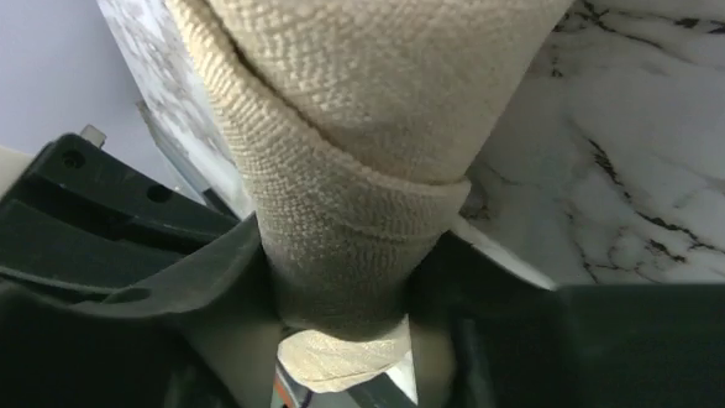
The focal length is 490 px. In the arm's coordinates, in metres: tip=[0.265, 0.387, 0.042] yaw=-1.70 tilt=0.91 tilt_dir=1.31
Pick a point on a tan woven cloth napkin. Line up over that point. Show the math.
Tan woven cloth napkin: pixel (393, 83)
Going straight down, the gripper lands at: (404, 166)
Error right in the picture ≈ 0.042 m (as if seen from straight overhead; perspective puts the point's pixel left of the landing spot)
Error up in the picture ≈ 0.080 m
Picture right, in the arm's axes = (cos(yaw), sin(yaw)) = (cos(-1.70), sin(-1.70)) = (-0.129, -0.992)
Picture up, in the arm's axes = (-sin(yaw), cos(yaw)) = (0.992, -0.129)
Move = error right · picture right + error up · picture up = 0.042 · (-0.129, -0.992) + 0.080 · (0.992, -0.129) = (0.074, -0.052) m
Goal = tip + move = (0.265, 0.387) + (0.074, -0.052) = (0.339, 0.335) m
Distance to move = √(0.074² + (-0.052)²) = 0.090 m
Lined up already (within 0.02 m)? 0.090 ≥ 0.02, so no
